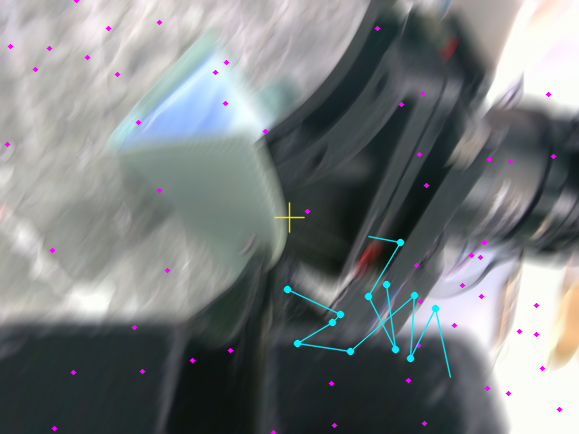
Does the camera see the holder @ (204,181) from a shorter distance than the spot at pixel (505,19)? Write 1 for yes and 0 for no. 0
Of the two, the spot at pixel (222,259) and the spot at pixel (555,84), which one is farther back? the spot at pixel (555,84)
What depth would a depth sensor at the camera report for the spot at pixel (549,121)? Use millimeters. Somewhere near 127 mm.
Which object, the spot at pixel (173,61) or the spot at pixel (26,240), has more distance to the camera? The spot at pixel (173,61) is more distant.
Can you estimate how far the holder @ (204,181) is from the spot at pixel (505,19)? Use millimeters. About 108 mm.
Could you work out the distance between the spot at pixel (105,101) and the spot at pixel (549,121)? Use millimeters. Approximately 176 mm.
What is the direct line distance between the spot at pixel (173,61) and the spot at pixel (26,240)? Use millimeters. That's roughly 103 mm.
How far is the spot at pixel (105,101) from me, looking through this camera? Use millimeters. Depth: 152 mm.
